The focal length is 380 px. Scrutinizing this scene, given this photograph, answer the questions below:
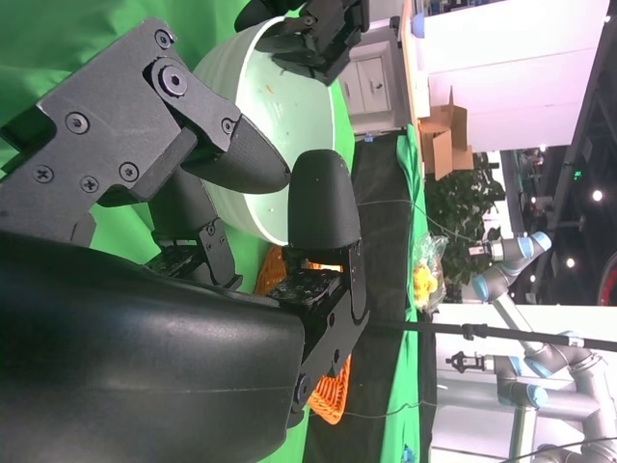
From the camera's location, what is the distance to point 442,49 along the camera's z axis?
2.327 meters

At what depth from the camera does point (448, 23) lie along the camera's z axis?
87.14 inches

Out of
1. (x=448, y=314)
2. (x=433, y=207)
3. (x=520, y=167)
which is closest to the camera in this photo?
(x=448, y=314)

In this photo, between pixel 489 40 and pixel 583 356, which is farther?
pixel 489 40

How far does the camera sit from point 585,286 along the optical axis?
5.516 metres

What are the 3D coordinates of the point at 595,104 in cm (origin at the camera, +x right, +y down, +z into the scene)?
(355.4, -158.3, 466.0)

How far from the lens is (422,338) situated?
4.202 ft

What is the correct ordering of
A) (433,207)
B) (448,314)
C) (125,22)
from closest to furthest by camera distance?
(125,22)
(448,314)
(433,207)

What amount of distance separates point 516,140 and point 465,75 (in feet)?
2.198

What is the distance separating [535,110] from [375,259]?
206.9cm

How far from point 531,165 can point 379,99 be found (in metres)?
4.199

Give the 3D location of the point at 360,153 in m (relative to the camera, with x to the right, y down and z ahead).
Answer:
(0.184, -0.296, 1.451)

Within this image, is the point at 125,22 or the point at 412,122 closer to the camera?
the point at 125,22

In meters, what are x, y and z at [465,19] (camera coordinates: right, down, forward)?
(0.897, -1.237, 2.179)

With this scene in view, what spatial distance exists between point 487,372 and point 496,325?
452 mm

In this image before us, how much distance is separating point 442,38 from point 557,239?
455.6cm

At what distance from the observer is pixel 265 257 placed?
47.5 centimetres

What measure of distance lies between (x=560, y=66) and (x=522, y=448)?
7.091ft

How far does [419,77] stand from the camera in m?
2.256

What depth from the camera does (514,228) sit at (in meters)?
5.683

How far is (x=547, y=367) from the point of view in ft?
5.236

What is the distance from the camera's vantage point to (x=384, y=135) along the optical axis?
1.461m

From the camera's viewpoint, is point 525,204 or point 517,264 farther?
point 525,204
